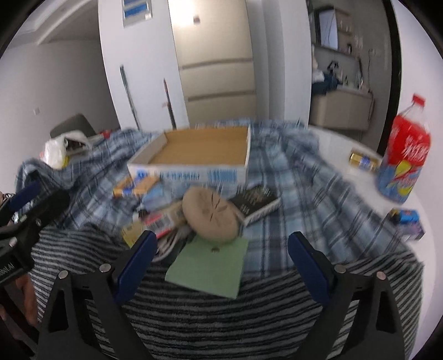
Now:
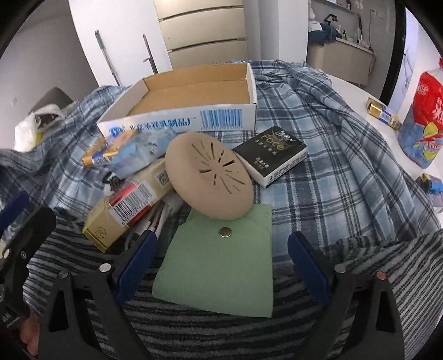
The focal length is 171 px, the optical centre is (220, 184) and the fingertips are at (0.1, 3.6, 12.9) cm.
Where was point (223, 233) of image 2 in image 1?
[214, 251]
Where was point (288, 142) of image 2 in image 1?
[265, 197]
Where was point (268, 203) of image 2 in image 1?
[247, 237]
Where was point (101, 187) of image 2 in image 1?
[128, 214]
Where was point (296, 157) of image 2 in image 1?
[271, 205]
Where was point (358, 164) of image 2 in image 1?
[322, 209]
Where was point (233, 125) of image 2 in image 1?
[230, 181]
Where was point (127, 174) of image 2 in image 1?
[153, 208]
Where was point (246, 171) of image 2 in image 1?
[234, 214]
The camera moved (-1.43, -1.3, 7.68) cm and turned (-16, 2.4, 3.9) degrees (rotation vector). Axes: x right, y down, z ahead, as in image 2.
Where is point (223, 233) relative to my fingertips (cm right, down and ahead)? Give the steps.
Match in image 1: (214, 251)
Lens distortion: too large to triangulate
Depth ~ 11.7 cm
Right of the camera = (x - centre x) * depth / focal length = (223 - 220) * 11.7 / 171 = 0.2 cm
Down from the camera = (y - centre y) * depth / focal length = (233 - 184) * 11.7 / 171 = 3.4 cm
From the fingertips = (right, down, depth) - fingertips = (0.2, 3.4, 11.7) - (0.1, 3.6, 12.9) = (0.1, -0.2, -1.2) cm
Between the fingers? yes
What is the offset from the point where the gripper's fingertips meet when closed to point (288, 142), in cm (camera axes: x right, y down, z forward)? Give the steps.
Match in image 1: (265, 197)
Lens distortion: too large to triangulate
Depth ~ 15.7 cm
Right of the camera ~ 6.7 cm
Down from the camera ~ -4.3 cm
From the fingertips = (right, down, depth) - fingertips = (6.7, -4.3, 15.7) - (0.1, 3.6, 12.9) = (6.6, -7.9, 2.8) cm
Between the fingers? no
